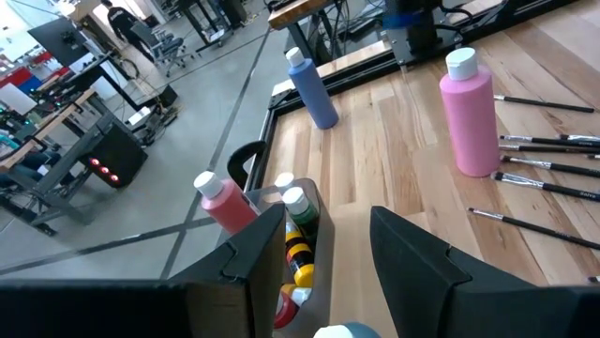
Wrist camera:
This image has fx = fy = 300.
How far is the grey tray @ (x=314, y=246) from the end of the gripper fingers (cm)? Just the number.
29.5

